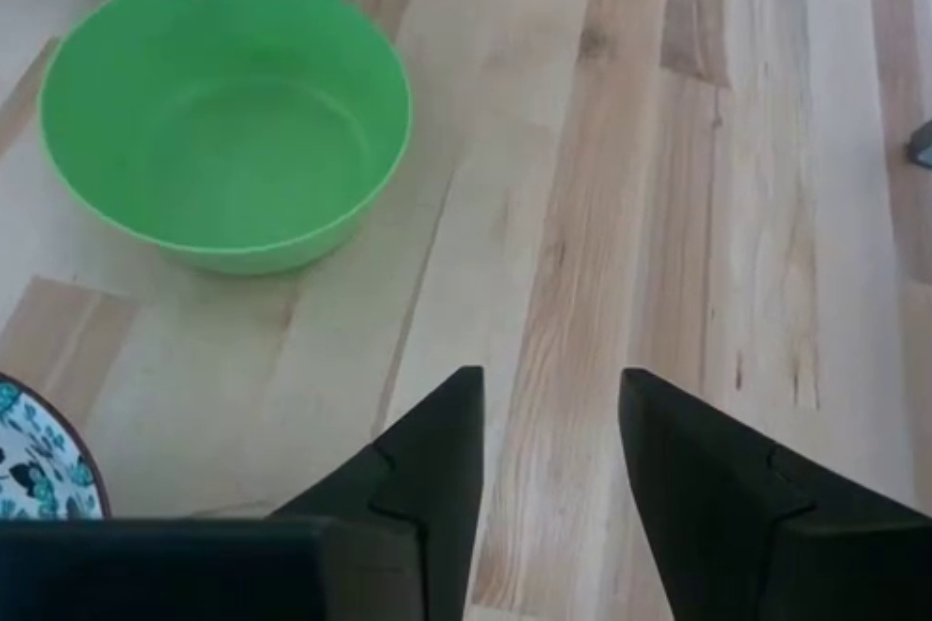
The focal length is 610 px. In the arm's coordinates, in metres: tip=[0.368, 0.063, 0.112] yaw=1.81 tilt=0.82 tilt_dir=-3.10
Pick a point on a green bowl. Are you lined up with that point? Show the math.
Green bowl: at (224, 100)
Where the gripper would land if lowered straight down: (454, 482)
Error right in the picture ≈ -0.104 m
Error up in the picture ≈ 0.149 m
Picture right, in the arm's axes = (cos(yaw), sin(yaw)) = (cos(1.81), sin(1.81)) = (-0.237, 0.972)
Picture up, in the arm's axes = (-sin(yaw), cos(yaw)) = (-0.972, -0.237)
Move = error right × picture right + error up × picture up = -0.104 × (-0.237, 0.972) + 0.149 × (-0.972, -0.237) = (-0.120, -0.136) m
Goal = tip + move = (0.368, 0.063) + (-0.120, -0.136) = (0.248, -0.073) m
Length of the move = √((-0.120)² + (-0.136)²) = 0.181 m
Lined up (within 0.02 m)? 0.181 ≥ 0.02, so no
